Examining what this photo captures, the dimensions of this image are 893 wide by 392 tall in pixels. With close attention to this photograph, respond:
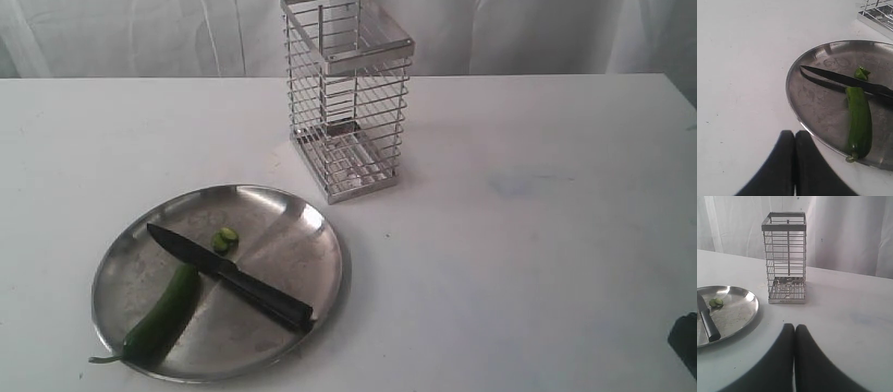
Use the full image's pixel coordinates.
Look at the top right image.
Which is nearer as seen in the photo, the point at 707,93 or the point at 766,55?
the point at 707,93

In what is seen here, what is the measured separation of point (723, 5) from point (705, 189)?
451mm

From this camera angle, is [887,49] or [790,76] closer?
[790,76]

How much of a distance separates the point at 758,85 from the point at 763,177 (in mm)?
303

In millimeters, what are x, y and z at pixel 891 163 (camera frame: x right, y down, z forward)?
(104, 70, 291)

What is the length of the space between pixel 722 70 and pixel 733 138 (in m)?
0.136

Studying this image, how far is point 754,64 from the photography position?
0.415 metres

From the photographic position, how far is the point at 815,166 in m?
0.086

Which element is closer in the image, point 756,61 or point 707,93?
point 707,93

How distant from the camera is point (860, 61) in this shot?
17.10 inches

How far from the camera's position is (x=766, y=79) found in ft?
1.273

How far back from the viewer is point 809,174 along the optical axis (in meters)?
0.082

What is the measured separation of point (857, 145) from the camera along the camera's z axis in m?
0.286

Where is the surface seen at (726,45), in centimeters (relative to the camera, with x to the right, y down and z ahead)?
(-12.1, -9.3, 45.4)

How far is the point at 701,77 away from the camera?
382 mm

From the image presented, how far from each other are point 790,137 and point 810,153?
16 mm

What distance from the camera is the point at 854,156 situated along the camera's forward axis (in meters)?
0.280

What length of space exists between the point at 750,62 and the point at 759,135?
0.503 feet

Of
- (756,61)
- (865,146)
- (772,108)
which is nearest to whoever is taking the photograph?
(865,146)

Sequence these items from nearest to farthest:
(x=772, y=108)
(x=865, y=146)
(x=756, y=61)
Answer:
(x=865, y=146), (x=772, y=108), (x=756, y=61)

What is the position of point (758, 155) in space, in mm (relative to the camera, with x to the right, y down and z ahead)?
(-40, 62, 287)

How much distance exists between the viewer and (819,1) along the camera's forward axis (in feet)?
2.101

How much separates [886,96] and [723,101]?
8.68 inches
